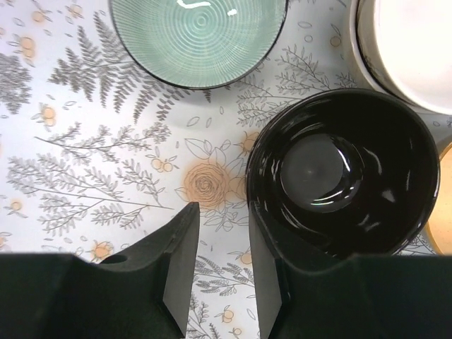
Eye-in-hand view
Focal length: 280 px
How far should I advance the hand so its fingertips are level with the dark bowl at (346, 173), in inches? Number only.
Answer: 1.9
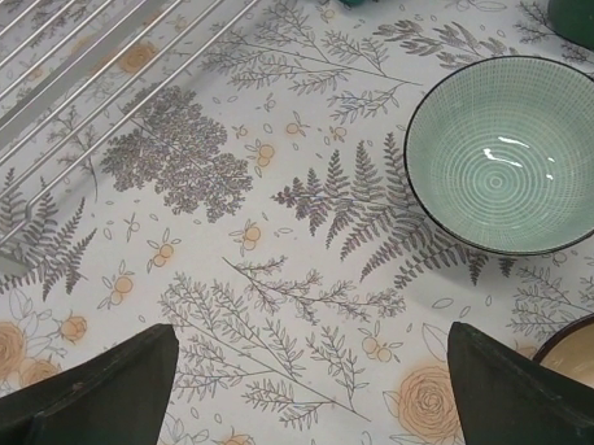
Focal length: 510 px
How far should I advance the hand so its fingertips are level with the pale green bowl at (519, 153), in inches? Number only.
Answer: 6.4
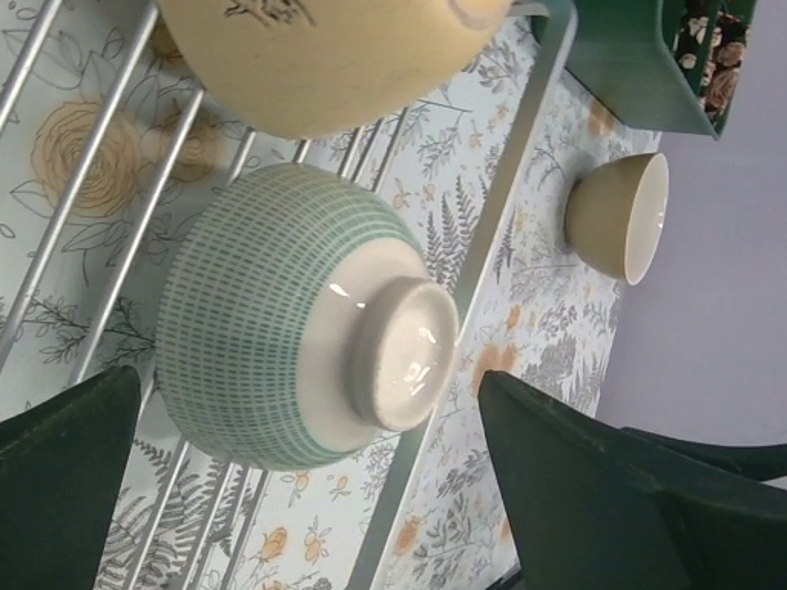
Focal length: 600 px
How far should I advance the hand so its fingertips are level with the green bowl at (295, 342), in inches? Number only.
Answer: 0.5
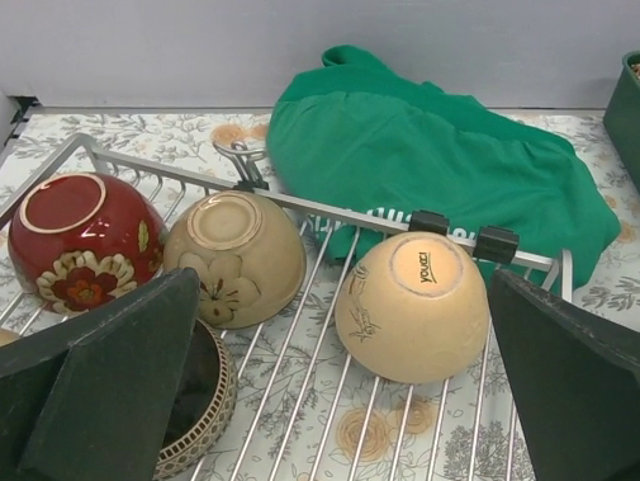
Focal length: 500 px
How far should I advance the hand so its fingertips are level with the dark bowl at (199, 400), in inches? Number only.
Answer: 1.0
